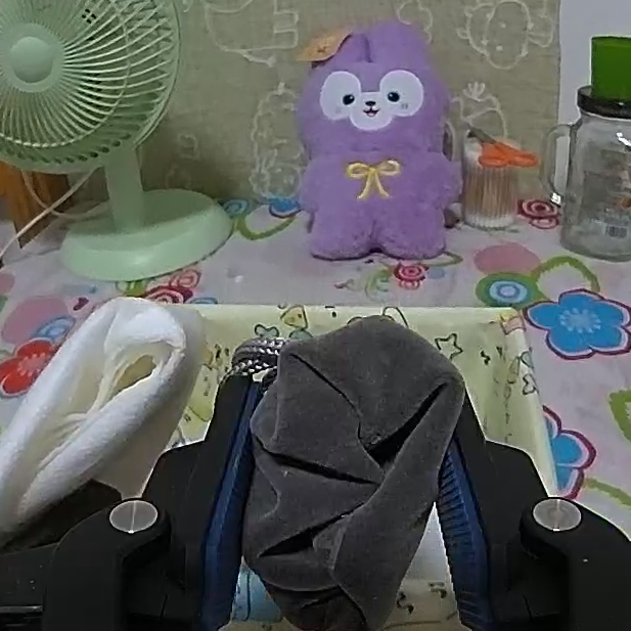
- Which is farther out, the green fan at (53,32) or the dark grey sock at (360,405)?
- The farther one is the green fan.
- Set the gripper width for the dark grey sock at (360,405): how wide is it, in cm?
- 3.0 centimeters wide.
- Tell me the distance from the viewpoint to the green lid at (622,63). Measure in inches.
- The depth is 17.8 inches.
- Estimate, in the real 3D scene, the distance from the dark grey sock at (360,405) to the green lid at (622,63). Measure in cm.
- 45.2 centimeters
